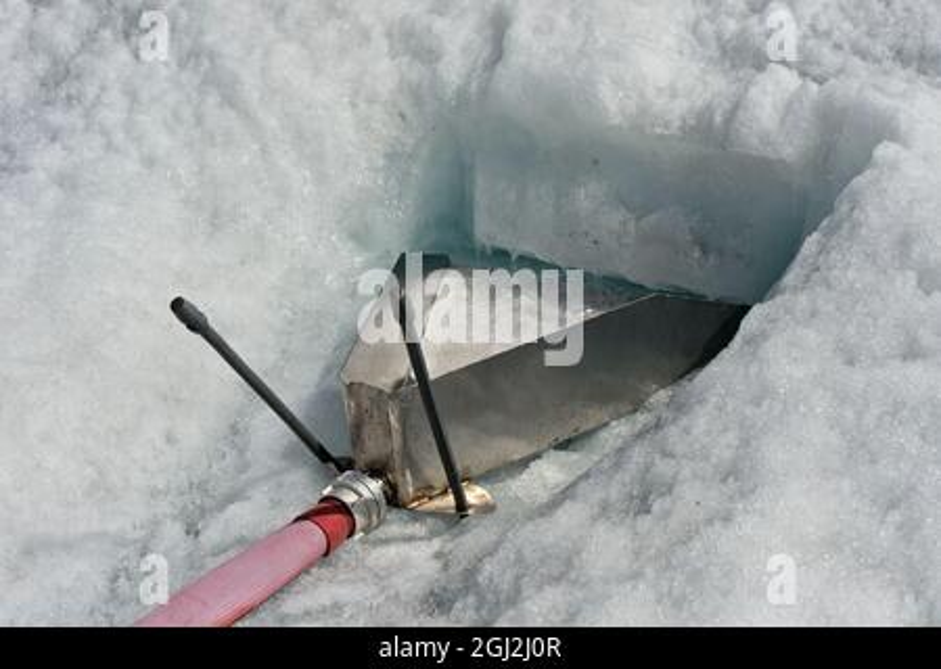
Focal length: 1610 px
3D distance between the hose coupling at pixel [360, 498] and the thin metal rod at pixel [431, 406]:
0.2 meters
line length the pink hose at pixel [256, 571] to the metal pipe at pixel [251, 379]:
0.4 meters
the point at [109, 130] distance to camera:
3.4 meters
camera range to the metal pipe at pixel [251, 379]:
2.6 meters
